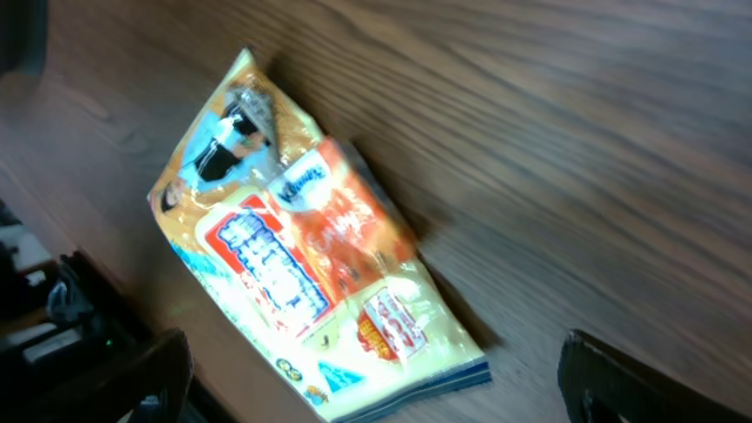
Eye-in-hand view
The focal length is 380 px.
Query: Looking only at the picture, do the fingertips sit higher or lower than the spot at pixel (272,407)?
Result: higher
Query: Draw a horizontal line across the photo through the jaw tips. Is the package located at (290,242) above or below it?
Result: above
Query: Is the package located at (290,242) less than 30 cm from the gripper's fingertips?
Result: yes
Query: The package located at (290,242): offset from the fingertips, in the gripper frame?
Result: left by 4.6 cm, down by 3.3 cm, forward by 11.2 cm
